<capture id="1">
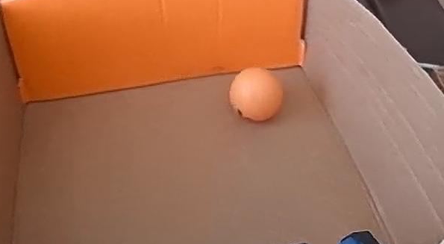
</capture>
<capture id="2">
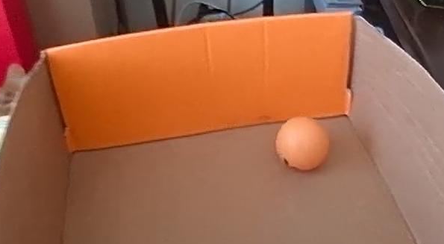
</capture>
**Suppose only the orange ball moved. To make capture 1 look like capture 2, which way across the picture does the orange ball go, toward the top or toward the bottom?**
toward the bottom

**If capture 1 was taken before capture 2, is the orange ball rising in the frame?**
no

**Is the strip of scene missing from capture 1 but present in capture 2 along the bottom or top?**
top

